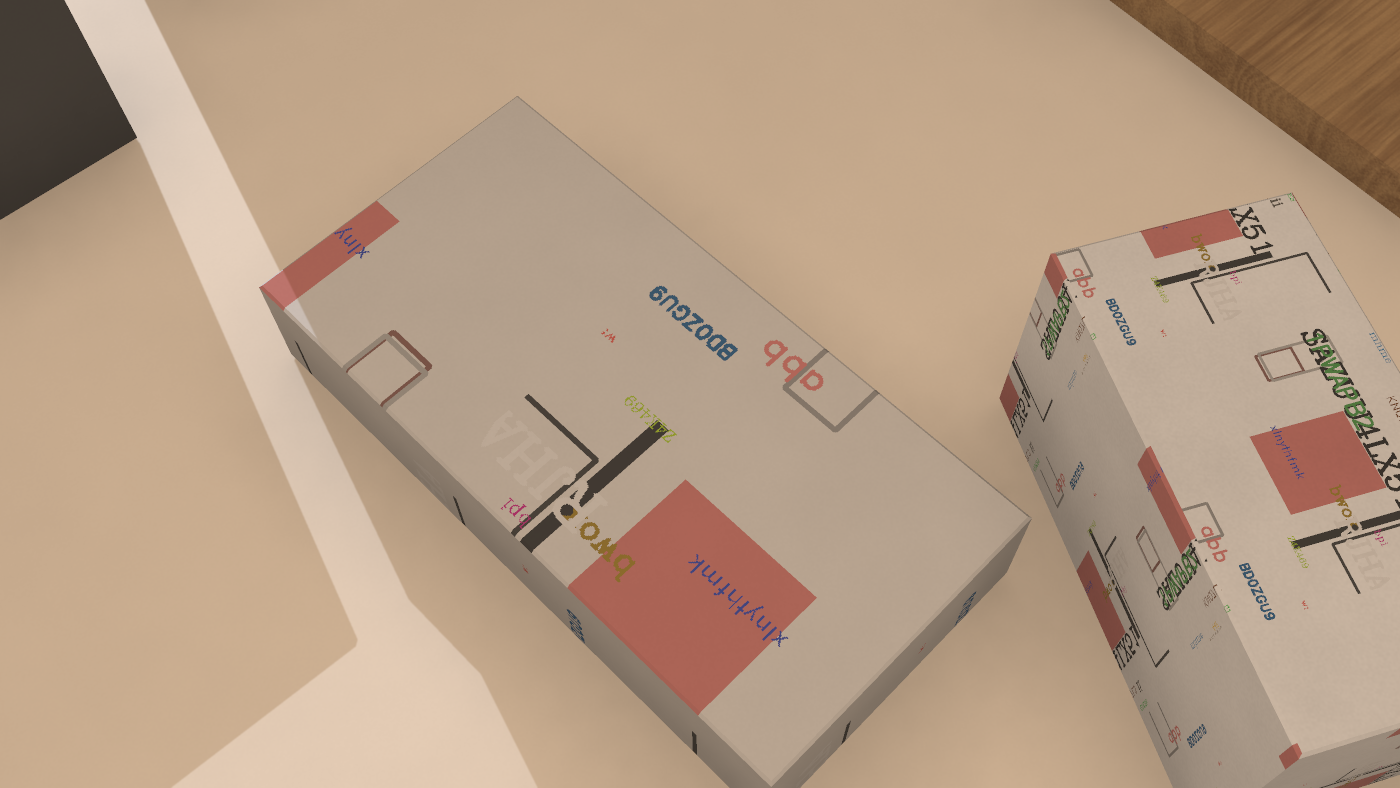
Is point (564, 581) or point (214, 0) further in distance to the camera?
point (214, 0)

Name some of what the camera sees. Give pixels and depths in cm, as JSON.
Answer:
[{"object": "box", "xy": [647, 445], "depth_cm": 36.7}]

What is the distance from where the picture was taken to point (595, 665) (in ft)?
1.238

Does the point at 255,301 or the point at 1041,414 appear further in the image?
the point at 255,301

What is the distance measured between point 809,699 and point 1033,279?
15.9 cm

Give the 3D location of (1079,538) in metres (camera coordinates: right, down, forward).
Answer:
(0.097, 0.037, 0.380)

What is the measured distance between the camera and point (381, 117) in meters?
0.463

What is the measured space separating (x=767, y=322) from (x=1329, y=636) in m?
0.153

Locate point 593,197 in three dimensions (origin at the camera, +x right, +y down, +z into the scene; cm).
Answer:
(-2.9, -5.3, 40.3)

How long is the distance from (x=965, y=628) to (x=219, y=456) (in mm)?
205

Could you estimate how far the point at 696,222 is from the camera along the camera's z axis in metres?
0.444

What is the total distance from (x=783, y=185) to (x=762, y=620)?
15.7cm

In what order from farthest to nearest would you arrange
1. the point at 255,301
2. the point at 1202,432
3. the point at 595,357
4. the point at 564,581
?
1. the point at 255,301
2. the point at 595,357
3. the point at 564,581
4. the point at 1202,432

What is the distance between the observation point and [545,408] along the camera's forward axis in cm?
37.2

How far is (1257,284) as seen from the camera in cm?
34.6

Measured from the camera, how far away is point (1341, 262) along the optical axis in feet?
1.429

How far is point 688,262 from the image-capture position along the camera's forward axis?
39.3 centimetres

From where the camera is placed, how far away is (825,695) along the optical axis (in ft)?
1.102
